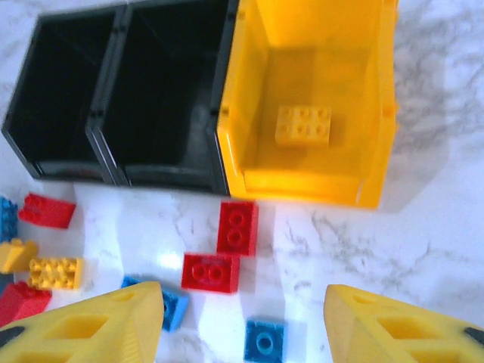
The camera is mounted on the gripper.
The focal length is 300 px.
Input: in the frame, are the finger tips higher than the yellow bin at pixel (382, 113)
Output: no
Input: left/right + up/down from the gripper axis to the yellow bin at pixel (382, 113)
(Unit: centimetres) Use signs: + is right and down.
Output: +9.1, -3.2
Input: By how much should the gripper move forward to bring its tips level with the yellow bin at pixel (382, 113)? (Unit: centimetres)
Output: 12.8
